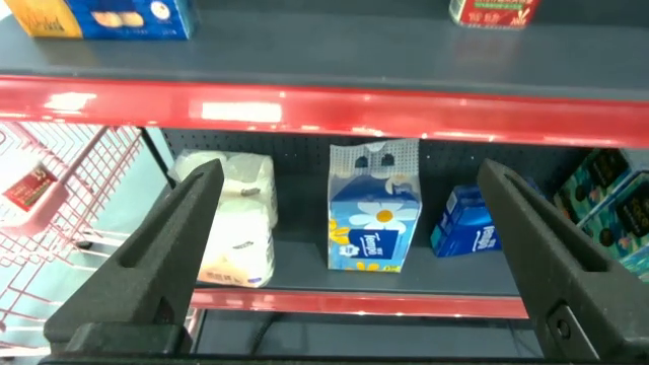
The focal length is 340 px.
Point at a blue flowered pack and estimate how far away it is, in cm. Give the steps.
Location: (375, 192)
Edges: (329, 205), (420, 205)
Size in pixels = 420 - 329 = 91 px
Actual size ~ 13.0 cm
Distance = focal length * actual size / size in pixels = 340 * 13.0 / 91 = 48.6 cm
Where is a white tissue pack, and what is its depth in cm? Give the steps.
Location: (237, 264)
Edges: (220, 283), (225, 152)
Size in pixels = sqrt((225 - 220)**2 + (283 - 152)**2) = 131 px
Actual size ~ 23.1 cm
Distance = focal length * actual size / size in pixels = 340 * 23.1 / 131 = 60.0 cm
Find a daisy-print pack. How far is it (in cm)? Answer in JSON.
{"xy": [611, 166], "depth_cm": 58.7}
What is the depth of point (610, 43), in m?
0.347
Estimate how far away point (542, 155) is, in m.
0.721
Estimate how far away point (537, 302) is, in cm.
9.4
